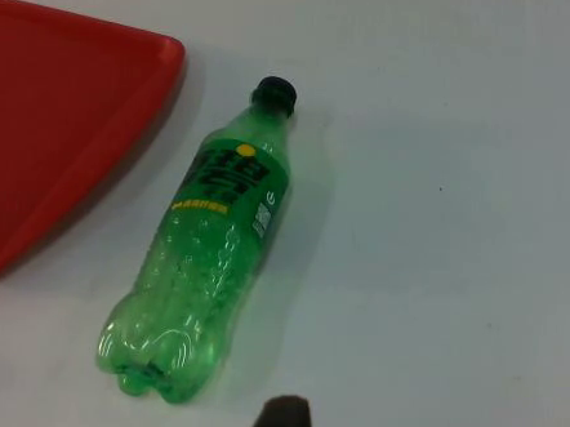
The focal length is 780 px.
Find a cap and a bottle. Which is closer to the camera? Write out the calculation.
Cap: pixel (274, 92), depth: about 54.4 cm
Bottle: pixel (164, 337), depth: about 40.5 cm
Comparison: 40.5 < 54.4
Answer: bottle
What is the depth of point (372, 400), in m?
0.429
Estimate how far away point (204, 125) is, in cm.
58.2
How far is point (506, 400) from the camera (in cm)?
42.5
